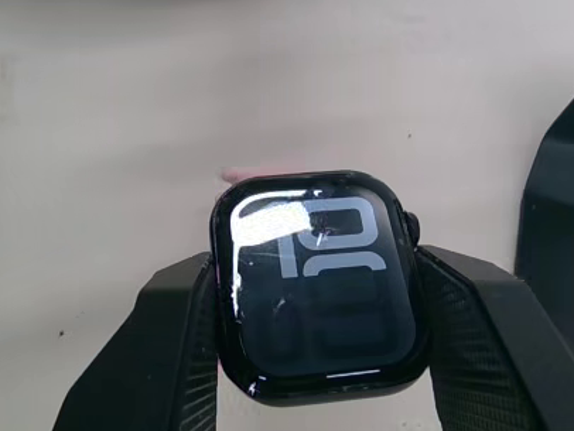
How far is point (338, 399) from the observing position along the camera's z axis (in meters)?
0.086

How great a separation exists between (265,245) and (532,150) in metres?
0.201

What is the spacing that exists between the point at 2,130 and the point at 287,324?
0.190 meters

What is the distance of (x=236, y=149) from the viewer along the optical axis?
23.2 centimetres

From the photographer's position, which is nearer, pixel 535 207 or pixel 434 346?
pixel 434 346

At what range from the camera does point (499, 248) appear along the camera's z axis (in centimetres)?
22.6

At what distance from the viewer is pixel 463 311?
7.9 cm

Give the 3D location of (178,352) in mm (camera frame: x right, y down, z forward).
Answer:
(-13, 17, 66)

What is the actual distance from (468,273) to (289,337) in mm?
29

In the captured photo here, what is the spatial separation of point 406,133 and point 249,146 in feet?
0.231

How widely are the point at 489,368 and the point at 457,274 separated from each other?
19mm

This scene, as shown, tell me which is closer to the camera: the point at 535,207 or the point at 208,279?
the point at 208,279

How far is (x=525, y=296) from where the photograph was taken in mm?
74

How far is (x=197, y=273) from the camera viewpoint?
0.288ft

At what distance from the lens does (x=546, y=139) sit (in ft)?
0.785

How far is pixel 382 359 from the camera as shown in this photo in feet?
0.281

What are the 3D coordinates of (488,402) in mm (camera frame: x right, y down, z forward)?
(25, 23, 69)

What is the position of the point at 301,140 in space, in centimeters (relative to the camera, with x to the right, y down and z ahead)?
(0.6, -3.2, 23.7)

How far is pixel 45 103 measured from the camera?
23.4 cm

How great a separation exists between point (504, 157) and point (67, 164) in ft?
0.617
